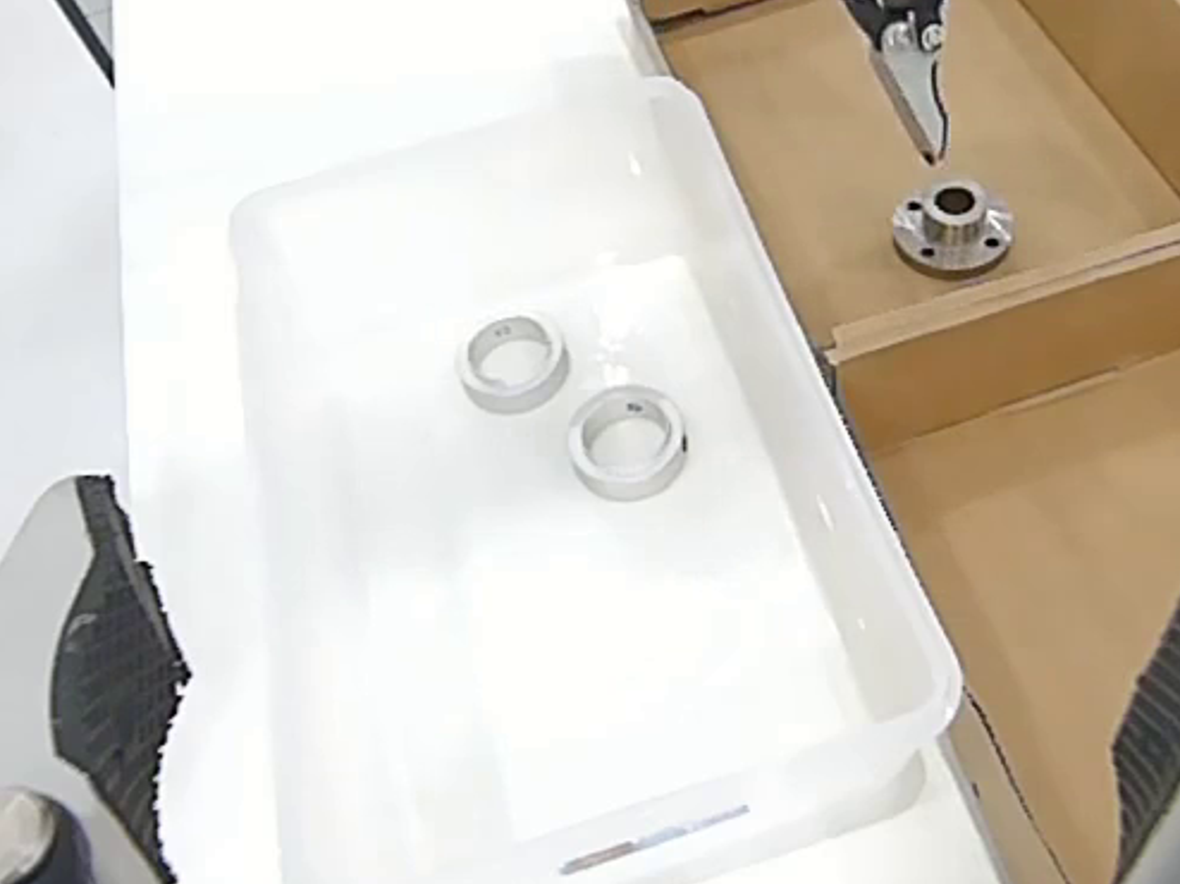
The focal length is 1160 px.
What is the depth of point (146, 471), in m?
0.515
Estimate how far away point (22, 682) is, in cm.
9.3
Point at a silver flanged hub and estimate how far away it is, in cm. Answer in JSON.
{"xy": [954, 223], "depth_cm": 52.3}
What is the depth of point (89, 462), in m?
1.296
